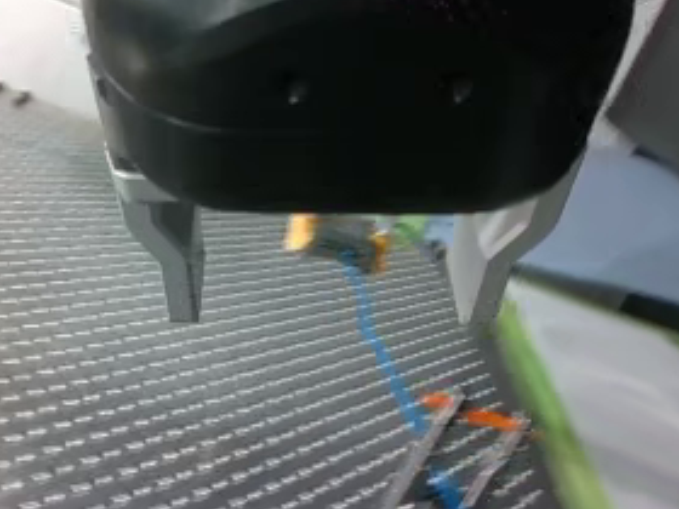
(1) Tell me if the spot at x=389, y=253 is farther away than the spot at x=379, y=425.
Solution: Yes
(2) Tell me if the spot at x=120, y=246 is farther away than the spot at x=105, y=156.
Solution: No
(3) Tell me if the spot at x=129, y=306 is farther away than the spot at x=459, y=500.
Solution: Yes
